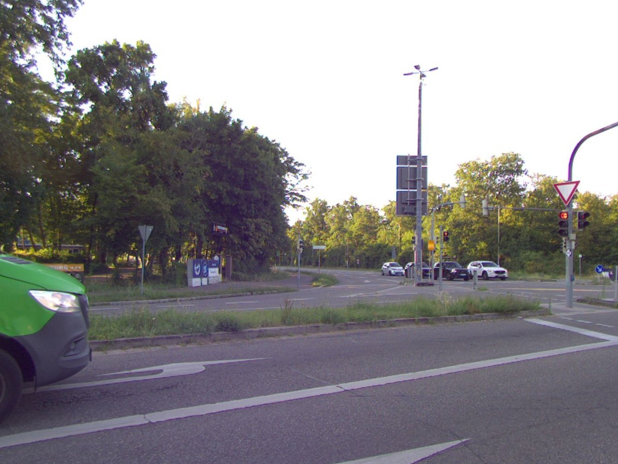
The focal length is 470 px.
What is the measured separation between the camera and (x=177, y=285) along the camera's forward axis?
80.6 feet

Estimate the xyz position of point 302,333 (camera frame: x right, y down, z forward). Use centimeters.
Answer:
(-13, 180, 865)

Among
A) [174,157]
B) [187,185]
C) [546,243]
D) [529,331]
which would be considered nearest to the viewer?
[529,331]

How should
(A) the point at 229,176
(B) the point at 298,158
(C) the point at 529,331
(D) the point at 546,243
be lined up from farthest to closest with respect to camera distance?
(D) the point at 546,243, (B) the point at 298,158, (A) the point at 229,176, (C) the point at 529,331

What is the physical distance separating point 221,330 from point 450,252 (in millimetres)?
77691

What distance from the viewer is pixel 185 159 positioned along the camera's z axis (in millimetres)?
30207

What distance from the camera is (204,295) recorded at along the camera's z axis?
20.1 metres

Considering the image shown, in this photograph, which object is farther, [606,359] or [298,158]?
[298,158]

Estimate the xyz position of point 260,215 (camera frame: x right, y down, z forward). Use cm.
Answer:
(-424, -135, 4031)

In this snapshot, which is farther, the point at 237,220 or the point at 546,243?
the point at 546,243

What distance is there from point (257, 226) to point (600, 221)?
51470 millimetres

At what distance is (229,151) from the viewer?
3791 cm

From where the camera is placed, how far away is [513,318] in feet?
38.2

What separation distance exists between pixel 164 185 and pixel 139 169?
324 cm

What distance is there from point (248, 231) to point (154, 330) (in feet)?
102

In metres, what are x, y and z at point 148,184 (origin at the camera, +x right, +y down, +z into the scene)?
(-9.38, -2.69, 27.01)

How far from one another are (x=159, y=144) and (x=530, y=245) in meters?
61.6

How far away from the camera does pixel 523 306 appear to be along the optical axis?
43.1ft

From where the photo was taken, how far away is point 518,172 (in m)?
81.9

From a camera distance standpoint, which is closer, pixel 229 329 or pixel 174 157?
pixel 229 329

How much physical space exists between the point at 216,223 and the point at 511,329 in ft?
90.2

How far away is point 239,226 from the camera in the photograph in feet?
124

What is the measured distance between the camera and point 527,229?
73.0 meters
